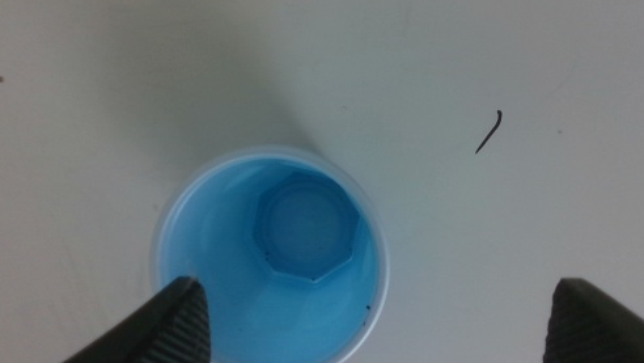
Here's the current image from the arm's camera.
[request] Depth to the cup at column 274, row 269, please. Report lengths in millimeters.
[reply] about 251mm
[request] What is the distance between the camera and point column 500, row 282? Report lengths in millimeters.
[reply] about 241mm
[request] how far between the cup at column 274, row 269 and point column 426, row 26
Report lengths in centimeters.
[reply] about 11.9cm
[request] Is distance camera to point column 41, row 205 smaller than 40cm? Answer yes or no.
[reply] yes
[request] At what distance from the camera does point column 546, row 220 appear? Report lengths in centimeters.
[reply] about 23.8cm
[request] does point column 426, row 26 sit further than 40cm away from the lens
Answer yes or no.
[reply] no
